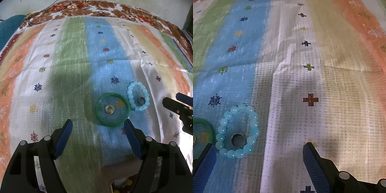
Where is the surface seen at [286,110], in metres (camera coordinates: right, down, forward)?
(-0.004, 0.018, 0.193)

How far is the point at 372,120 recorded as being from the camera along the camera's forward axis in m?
0.185

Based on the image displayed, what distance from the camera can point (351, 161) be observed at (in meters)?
0.160

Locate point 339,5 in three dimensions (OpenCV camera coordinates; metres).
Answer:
(0.159, -0.265, 0.369)

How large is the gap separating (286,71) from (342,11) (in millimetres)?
276

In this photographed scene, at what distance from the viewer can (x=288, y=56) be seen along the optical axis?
24.4 cm

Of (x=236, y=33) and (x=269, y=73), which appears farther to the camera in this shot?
(x=236, y=33)

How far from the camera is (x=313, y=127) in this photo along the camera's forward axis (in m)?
0.181

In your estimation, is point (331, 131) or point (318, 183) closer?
point (318, 183)

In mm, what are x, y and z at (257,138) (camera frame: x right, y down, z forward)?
(-39, 51, 175)

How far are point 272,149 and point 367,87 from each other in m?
0.165

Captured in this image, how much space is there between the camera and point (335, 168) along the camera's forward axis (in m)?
0.085

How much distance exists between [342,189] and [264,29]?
306 mm

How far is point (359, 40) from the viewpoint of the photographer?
27.4 cm

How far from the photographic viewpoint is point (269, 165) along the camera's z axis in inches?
6.21

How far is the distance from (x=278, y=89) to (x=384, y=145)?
6.63 inches

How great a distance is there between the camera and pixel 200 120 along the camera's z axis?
192mm

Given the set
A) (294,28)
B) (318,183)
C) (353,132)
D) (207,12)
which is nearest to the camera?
(318,183)

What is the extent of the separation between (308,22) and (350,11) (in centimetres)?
15.7

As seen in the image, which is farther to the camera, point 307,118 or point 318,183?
point 307,118

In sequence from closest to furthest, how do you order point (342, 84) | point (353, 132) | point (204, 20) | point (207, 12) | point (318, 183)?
point (318, 183)
point (353, 132)
point (342, 84)
point (204, 20)
point (207, 12)

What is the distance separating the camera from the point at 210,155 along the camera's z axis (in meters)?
0.092

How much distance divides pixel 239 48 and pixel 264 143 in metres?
0.188
